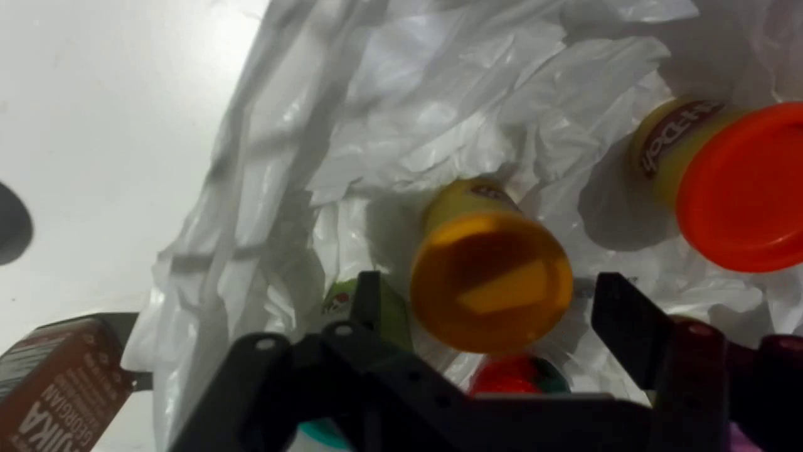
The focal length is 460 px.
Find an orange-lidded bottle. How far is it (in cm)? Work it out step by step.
Location: (483, 282)
Endpoints: (428, 332), (532, 221)
Size in the image = √((532 - 428)² + (332 - 221)²) = 152 px
Actual size ≈ 4.9 cm
Depth = focal length × actual size / size in the image = 460 × 4.9 / 152 = 14.8 cm
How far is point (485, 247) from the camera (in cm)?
13.9
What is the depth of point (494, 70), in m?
0.156
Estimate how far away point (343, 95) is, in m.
0.147
